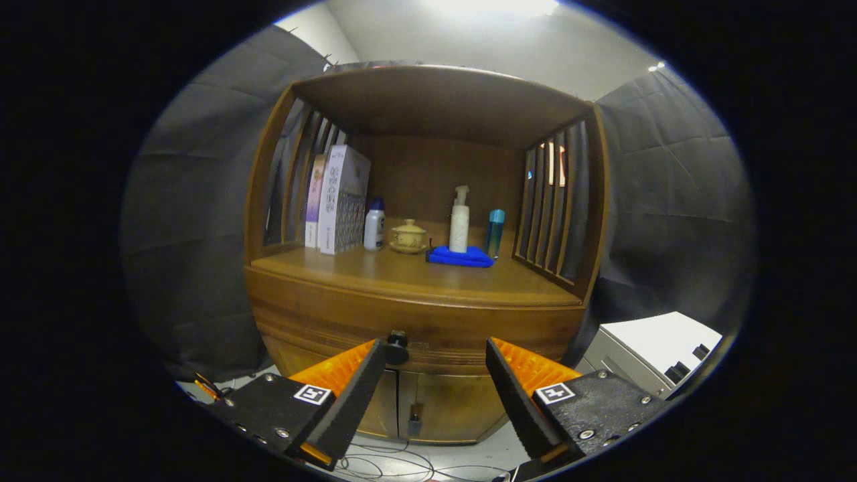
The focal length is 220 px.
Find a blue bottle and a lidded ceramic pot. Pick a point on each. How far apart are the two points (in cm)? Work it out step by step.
Blue bottle: at (495, 233), depth: about 50.8 cm
Lidded ceramic pot: at (408, 236), depth: about 48.1 cm
Offset in the image plane: about 20.1 cm
Depth offset = 50.8 - 48.1 = 2.7 cm
Total distance = sqrt(offset in the image plane^2 + depth offset^2) = sqrt(20.1^2 + 2.7^2) = 20.3 cm
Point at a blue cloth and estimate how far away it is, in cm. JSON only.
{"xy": [460, 256], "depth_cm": 44.3}
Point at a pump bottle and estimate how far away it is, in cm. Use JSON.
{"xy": [459, 221], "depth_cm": 51.2}
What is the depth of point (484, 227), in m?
0.598
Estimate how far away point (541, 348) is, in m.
0.276
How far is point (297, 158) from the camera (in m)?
0.341
